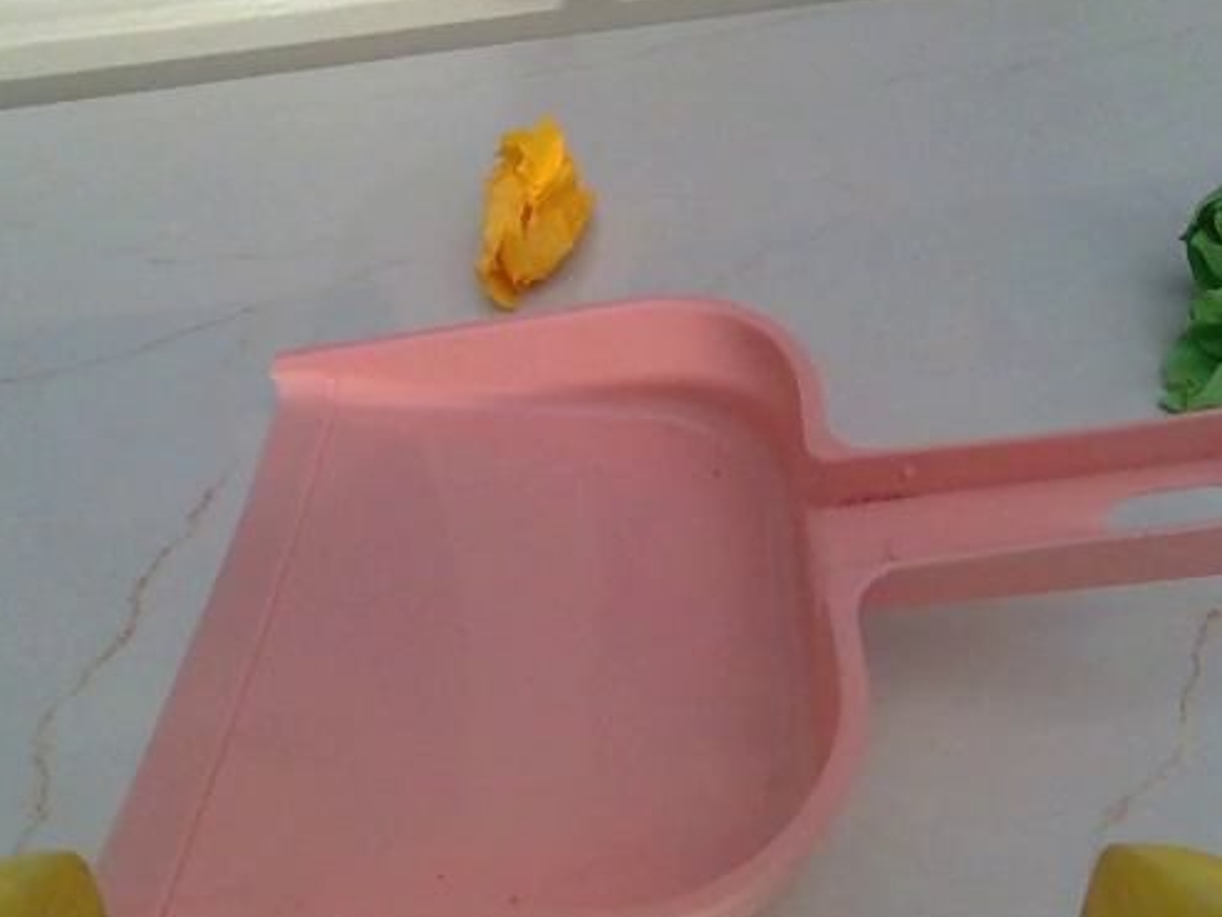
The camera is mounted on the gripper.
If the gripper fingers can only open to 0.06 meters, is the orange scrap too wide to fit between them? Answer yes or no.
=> No
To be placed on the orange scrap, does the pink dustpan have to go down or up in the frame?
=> up
